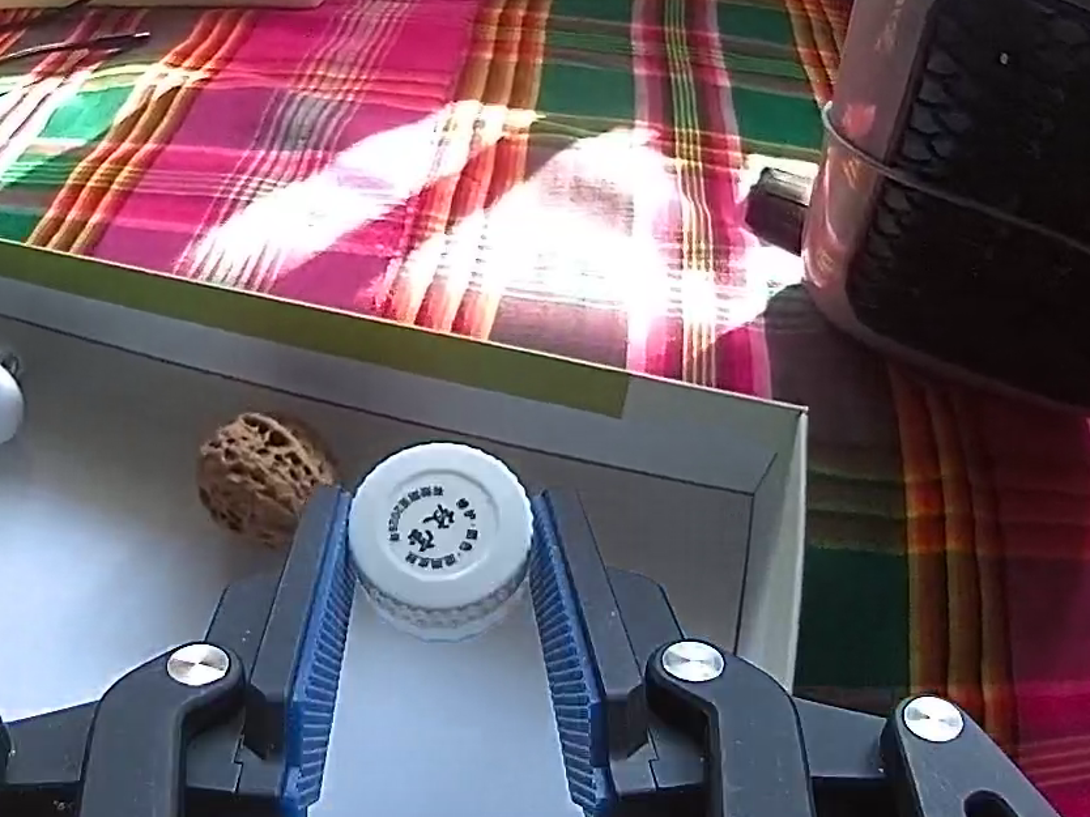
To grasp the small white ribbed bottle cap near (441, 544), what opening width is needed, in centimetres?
2.6 centimetres
